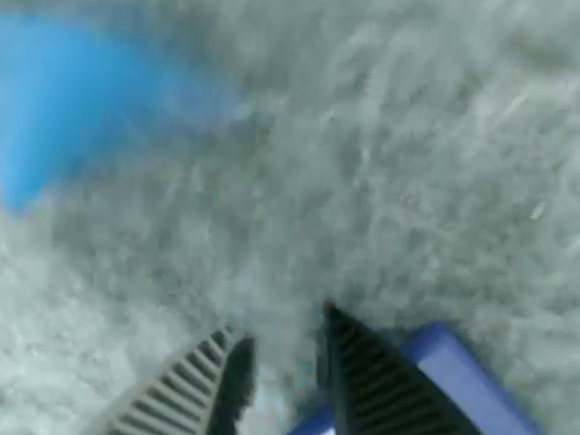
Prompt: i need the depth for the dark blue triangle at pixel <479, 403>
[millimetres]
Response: I'd say 116 millimetres.

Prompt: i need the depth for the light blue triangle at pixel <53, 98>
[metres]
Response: Close to 0.104 metres.

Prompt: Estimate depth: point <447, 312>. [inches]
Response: The camera is 4.6 inches from point <447, 312>.

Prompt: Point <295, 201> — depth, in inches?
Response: That's 4.3 inches.

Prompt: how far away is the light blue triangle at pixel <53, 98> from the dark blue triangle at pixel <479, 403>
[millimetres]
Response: It comes to 105 millimetres.

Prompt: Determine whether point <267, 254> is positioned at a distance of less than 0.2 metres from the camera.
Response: yes

